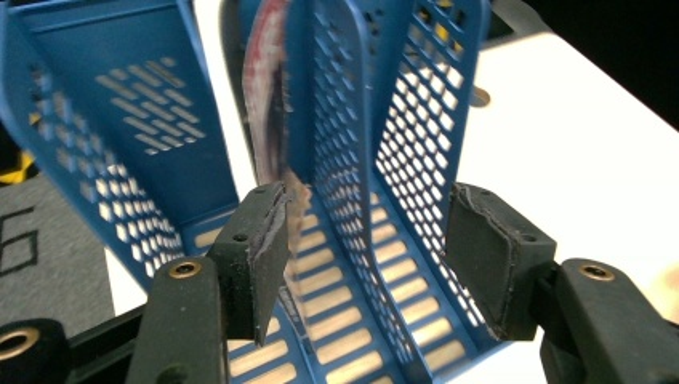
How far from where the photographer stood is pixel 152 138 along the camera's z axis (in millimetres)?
285

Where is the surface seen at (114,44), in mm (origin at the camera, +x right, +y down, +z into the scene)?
(-140, -93, 215)

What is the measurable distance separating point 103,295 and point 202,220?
2.533ft

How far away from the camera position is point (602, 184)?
0.475 m

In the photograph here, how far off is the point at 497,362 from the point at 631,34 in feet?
4.622

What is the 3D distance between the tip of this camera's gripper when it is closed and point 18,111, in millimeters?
163

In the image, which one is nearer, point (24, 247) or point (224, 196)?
point (224, 196)

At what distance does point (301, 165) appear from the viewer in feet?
1.324

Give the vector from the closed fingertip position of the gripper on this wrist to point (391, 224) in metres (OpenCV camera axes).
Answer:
(0.054, 0.032, 0.312)

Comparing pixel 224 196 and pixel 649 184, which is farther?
pixel 649 184

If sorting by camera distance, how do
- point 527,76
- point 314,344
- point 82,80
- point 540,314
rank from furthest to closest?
point 527,76, point 314,344, point 82,80, point 540,314

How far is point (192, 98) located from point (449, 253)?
0.241 metres

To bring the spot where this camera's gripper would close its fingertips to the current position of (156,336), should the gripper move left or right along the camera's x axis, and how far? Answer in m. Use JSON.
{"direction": "left", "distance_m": 0.038}

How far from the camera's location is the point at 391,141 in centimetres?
38.8

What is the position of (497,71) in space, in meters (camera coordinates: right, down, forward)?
(0.268, -0.206, 0.587)

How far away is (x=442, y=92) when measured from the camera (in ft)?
0.901

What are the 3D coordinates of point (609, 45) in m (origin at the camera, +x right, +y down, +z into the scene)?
(1.006, -0.547, 1.285)

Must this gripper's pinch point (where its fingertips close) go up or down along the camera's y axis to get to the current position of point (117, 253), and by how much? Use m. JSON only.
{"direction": "down", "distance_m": 0.028}

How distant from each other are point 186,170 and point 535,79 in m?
0.563

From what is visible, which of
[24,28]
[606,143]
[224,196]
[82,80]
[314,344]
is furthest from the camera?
[606,143]

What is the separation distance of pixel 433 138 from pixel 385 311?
0.165m

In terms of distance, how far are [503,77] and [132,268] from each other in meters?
0.593

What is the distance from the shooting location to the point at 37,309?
3.029 feet

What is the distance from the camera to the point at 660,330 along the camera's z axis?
0.054m

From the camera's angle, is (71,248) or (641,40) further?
(641,40)

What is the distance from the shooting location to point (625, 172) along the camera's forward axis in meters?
0.487

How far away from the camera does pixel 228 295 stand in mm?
75
